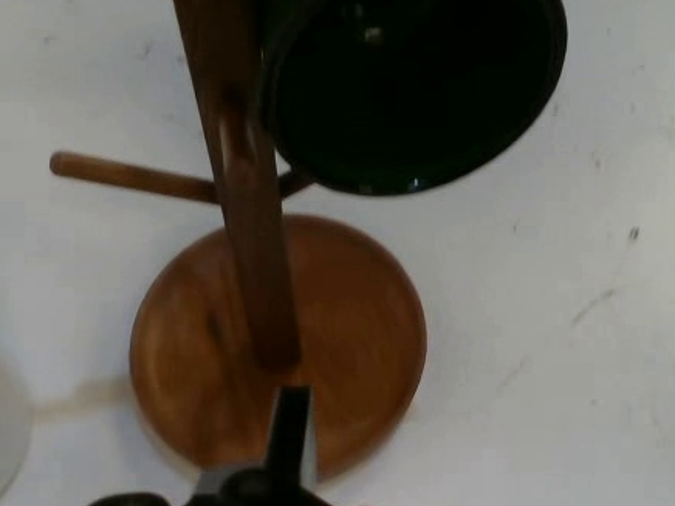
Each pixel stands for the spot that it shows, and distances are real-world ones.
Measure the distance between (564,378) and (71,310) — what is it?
26.1cm

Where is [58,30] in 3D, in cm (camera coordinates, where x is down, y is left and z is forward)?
(-14.8, 18.5, 62.7)

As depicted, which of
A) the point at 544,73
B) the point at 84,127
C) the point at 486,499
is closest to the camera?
the point at 544,73

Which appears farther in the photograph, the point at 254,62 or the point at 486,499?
the point at 486,499

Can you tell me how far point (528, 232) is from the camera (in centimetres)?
51.6

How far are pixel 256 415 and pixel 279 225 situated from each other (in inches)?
4.73

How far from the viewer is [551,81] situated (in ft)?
0.915

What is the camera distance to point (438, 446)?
451mm

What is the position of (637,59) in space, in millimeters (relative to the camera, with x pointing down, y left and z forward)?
(-119, -185, 578)

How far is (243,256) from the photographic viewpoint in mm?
382

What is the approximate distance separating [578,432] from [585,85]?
22.6 centimetres

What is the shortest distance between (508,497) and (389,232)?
160mm

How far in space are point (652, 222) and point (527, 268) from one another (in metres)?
0.076

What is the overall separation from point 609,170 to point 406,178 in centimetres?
27.5

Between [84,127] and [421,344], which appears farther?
[84,127]

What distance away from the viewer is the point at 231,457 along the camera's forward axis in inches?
17.24

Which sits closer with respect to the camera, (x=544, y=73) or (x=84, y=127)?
(x=544, y=73)

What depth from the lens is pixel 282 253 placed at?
1.272 feet

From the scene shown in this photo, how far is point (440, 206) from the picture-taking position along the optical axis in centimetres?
52.9

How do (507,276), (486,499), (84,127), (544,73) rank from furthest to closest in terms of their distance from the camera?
1. (84,127)
2. (507,276)
3. (486,499)
4. (544,73)

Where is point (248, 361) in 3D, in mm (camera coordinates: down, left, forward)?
(54, 44, 466)

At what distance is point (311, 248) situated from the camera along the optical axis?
497 millimetres

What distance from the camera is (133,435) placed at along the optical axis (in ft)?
1.525
